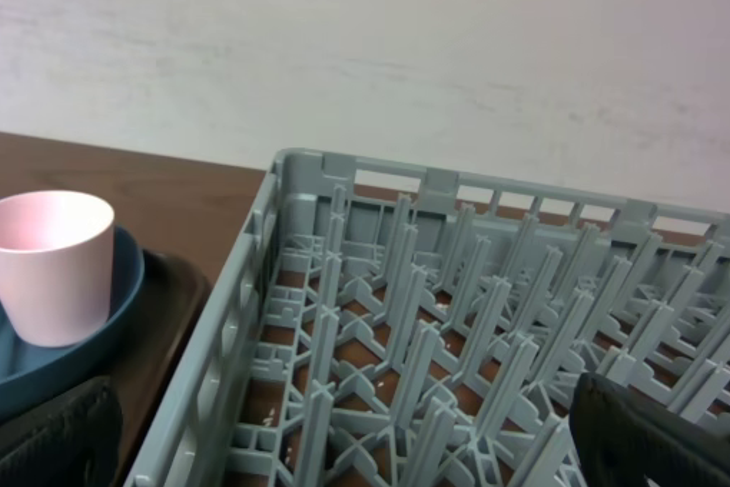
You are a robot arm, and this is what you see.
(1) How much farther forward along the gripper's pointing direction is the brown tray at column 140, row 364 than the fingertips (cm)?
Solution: Estimated 16.9 centimeters.
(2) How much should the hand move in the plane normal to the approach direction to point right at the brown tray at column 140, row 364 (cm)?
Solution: It's 12.7 centimeters to the left and 12.4 centimeters down.
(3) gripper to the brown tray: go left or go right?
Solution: Left for the brown tray.
